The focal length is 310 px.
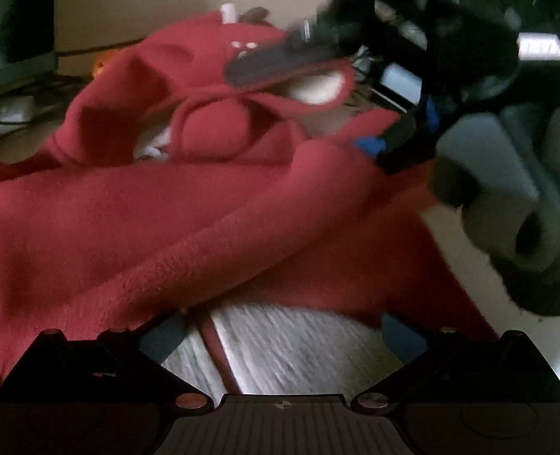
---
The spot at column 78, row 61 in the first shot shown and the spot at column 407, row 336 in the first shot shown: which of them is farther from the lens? spot at column 78, row 61 in the first shot shown
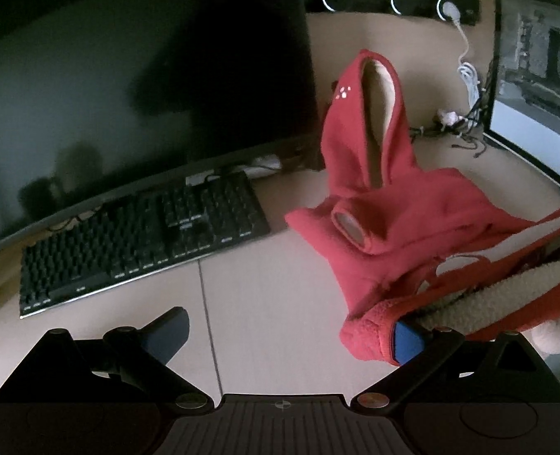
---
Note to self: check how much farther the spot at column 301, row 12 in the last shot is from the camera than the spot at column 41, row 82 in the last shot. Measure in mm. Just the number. 79
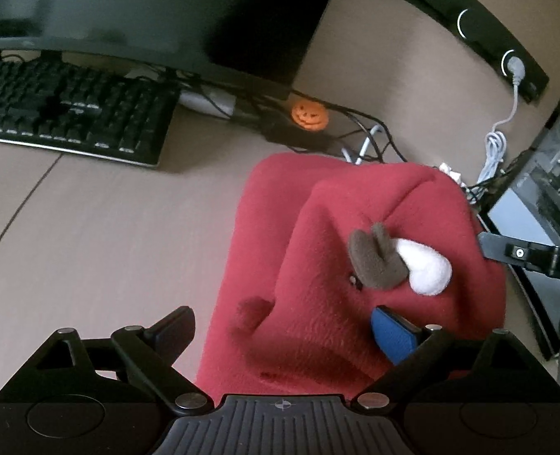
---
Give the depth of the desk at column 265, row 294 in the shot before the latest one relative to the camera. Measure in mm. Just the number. 370
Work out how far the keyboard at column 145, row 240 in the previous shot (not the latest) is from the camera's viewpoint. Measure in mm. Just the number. 413
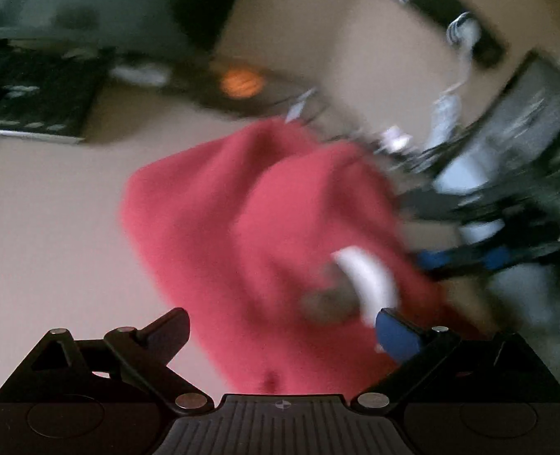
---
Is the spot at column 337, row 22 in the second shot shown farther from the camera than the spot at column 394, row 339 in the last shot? Yes.
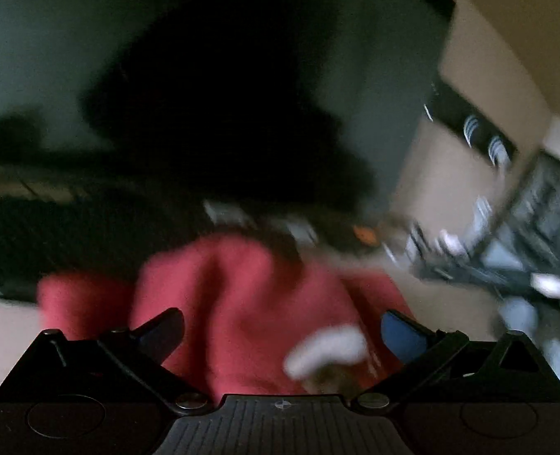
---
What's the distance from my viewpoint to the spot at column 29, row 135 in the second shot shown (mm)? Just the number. 321
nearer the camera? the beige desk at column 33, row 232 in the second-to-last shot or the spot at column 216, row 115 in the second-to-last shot beige desk at column 33, row 232 in the second-to-last shot
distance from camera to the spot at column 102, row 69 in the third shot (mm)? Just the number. 324
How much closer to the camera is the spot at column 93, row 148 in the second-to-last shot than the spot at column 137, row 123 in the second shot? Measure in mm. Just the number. 101
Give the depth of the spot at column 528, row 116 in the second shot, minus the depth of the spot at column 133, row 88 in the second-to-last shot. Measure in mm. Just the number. 114
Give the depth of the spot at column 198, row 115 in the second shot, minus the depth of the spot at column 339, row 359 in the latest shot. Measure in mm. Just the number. 246
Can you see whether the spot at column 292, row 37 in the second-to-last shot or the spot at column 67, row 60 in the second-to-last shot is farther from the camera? spot at column 292, row 37 in the second-to-last shot
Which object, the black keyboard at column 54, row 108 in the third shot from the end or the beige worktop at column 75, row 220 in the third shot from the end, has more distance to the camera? black keyboard
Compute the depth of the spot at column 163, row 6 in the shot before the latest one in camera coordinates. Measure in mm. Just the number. 262
